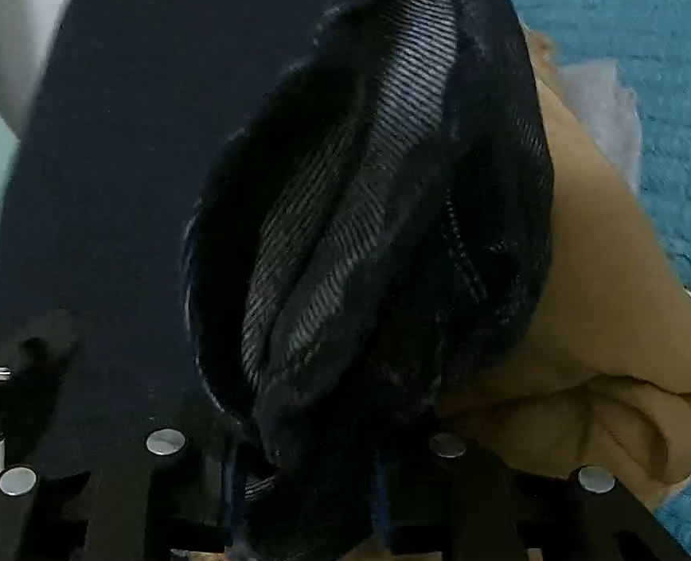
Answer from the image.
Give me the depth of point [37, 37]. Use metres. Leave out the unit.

0.260

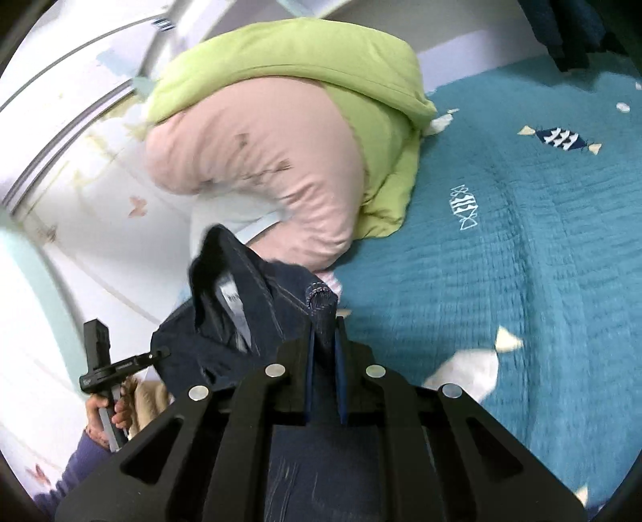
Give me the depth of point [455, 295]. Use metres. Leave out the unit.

0.272

